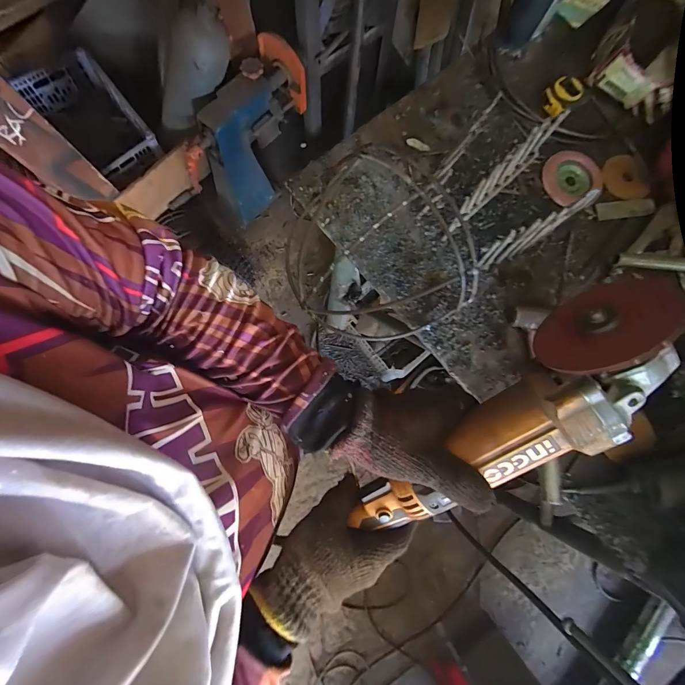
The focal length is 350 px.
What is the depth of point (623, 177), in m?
0.509
